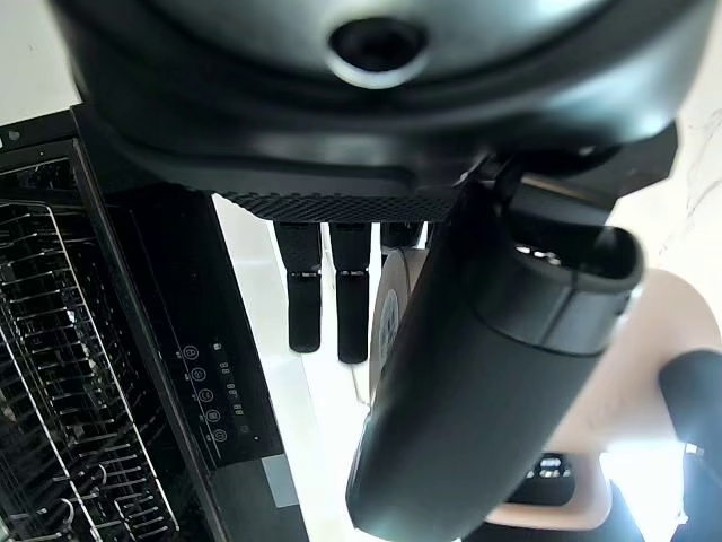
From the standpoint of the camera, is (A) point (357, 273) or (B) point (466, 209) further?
(A) point (357, 273)

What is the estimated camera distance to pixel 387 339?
0.128 meters

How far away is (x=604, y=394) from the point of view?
118 mm

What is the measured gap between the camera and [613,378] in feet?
0.387

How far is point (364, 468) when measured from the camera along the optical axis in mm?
91

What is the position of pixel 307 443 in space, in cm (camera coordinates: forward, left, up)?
(36.8, 7.7, -16.7)

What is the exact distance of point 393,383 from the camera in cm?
8.0

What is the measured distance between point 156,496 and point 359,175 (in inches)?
20.33

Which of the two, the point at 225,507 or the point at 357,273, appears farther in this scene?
the point at 225,507

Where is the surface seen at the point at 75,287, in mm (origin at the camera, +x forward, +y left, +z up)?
(350, 312, 0)

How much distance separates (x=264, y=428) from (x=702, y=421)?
0.387 m

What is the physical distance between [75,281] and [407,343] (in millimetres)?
419

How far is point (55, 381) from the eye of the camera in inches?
14.75

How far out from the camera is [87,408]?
38.3cm

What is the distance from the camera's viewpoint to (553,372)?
6.2 cm

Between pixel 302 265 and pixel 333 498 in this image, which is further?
pixel 333 498

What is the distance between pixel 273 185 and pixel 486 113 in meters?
0.037

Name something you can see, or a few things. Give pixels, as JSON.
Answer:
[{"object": "mug", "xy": [660, 367]}]
